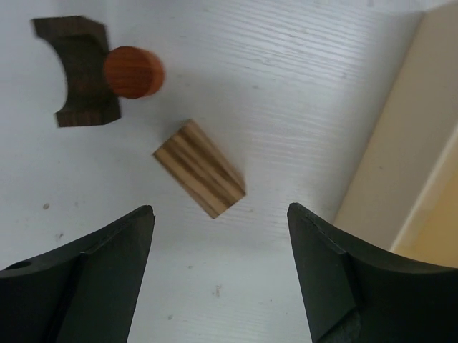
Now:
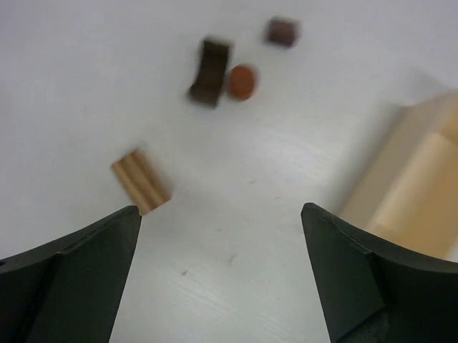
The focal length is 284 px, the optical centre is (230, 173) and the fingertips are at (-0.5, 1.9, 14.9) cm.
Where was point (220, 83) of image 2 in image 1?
[103, 87]
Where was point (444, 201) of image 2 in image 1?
out of view
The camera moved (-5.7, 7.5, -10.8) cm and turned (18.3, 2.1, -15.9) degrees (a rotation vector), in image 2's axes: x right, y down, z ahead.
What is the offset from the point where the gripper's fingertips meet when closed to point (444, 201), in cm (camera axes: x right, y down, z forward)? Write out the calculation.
In image 1: out of view, so can't triangulate
Estimated depth ≈ 27.0 cm
Right of the camera ≈ 20.6 cm
Down from the camera ≈ 2.7 cm
Offset = (right, down, depth) - fingertips = (20.6, 2.7, 27.0) - (-0.5, 1.9, 14.9) = (21.1, 0.8, 12.1) cm
Would closing now pinch that exact spot? no
